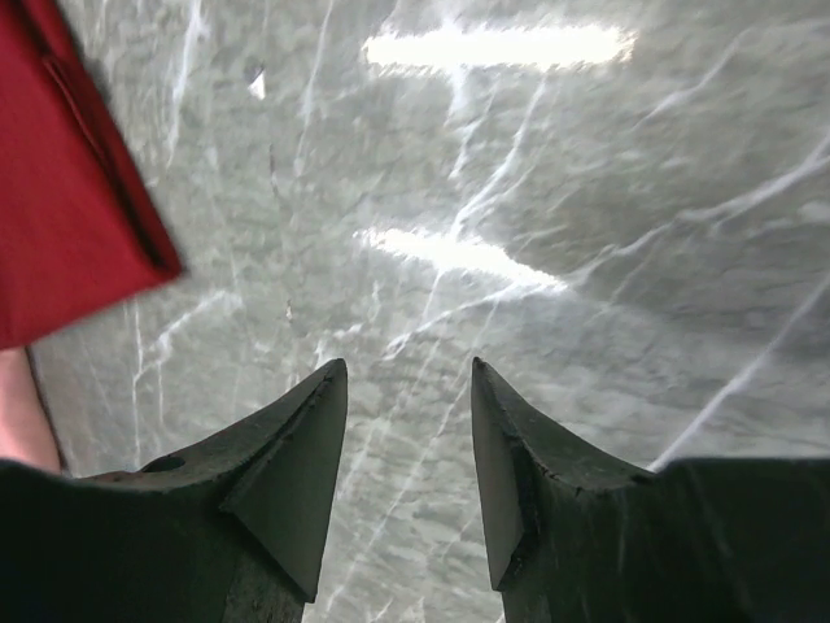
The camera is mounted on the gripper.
Moving straight along its axis, the tool tip reaches the level of the red cloth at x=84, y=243 after 14cm.
In the left-right direction, the red cloth is displaced from the claw by 20cm left.
